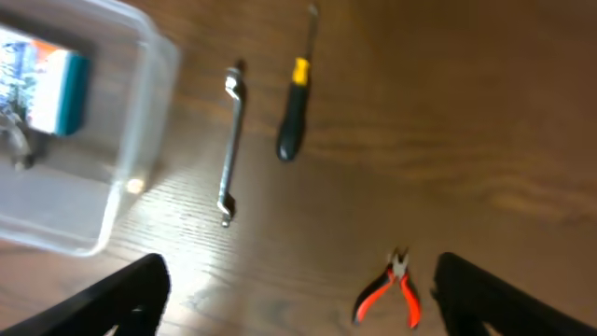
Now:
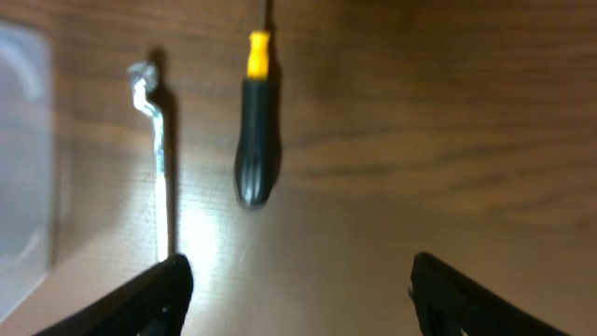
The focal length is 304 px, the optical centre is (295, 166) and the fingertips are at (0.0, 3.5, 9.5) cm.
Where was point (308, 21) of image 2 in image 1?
[329, 57]
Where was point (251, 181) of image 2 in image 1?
[286, 146]
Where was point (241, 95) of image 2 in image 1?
[287, 93]
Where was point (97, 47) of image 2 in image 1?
[205, 56]
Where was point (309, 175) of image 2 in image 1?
[319, 146]
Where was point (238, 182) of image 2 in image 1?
[278, 146]
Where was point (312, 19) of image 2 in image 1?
[332, 55]
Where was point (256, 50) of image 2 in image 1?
[299, 69]
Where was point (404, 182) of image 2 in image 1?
[374, 157]
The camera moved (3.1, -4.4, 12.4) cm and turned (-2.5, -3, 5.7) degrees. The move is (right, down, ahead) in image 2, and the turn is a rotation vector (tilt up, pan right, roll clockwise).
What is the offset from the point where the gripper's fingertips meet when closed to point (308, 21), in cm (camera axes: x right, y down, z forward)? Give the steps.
In image 1: (329, 57)
Lens distortion: small
Without the rotation = (329, 57) rotated by (2.5, 3, -5.7) degrees = (334, 37)
Disparity in x = 334 − 308 = 26 px
Pixels from centre = 334 − 295 = 39 px
Depth = (focal length × move right − pixels from centre × move ahead) ÷ disparity = (304 × 3.1 − 39 × 12.4) ÷ 26 = (942.4 − 483.6) ÷ 26 = 458.8 ÷ 26 = 17.6 cm
Right of the camera = (x − centre x) × depth ÷ focal length = (308 − 295) × 17.6 ÷ 304 = 0.8 cm
Down from the camera = (y − centre y) × depth ÷ focal length = (21 − 166) × 17.6 ÷ 304 = -8.4 cm
From the fingertips = (right, down, depth) − fingertips = (0.8, -8.4, 17.6) − (0.0, 3.5, 9.5) = (0.8, -11.9, 8.1) cm
If I closed now, would that point be between the fingertips? no
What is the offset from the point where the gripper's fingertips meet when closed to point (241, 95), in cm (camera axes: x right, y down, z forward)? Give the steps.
In image 1: (287, 93)
Lens distortion: small
Without the rotation = (287, 93) rotated by (2.5, 3, -5.7) degrees = (295, 79)
Disparity in x = 295 − 241 = 54 px
Pixels from centre = 295 − 295 = 0 px
Depth = (focal length × move right − pixels from centre × move ahead) ÷ disparity = (304 × 3.1 − 0 × 12.4) ÷ 54 = (942.4 − 0) ÷ 54 = 942.4 ÷ 54 = 17.5 cm
Right of the camera = (x − centre x) × depth ÷ focal length = (241 − 295) × 17.5 ÷ 304 = -3.1 cm
Down from the camera = (y − centre y) × depth ÷ focal length = (95 − 166) × 17.5 ÷ 304 = -4.1 cm
From the fingertips = (right, down, depth) − fingertips = (-3.1, -4.1, 17.5) − (0.0, 3.5, 9.5) = (-3.1, -7.6, 8.0) cm
If I closed now, would that point be between the fingertips? no
